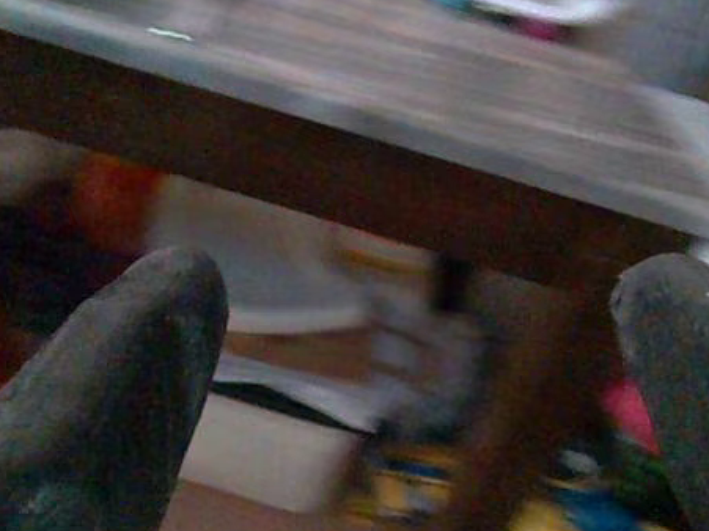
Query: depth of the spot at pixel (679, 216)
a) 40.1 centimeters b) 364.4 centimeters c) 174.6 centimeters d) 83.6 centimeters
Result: a
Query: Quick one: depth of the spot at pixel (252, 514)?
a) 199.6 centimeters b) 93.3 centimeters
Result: b
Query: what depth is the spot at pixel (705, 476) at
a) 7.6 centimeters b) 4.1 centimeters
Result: a
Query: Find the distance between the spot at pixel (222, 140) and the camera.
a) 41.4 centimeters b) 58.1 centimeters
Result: a
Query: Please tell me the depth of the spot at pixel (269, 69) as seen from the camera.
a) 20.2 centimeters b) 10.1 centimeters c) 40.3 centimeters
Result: c
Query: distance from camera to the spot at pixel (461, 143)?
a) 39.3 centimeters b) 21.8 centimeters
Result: a
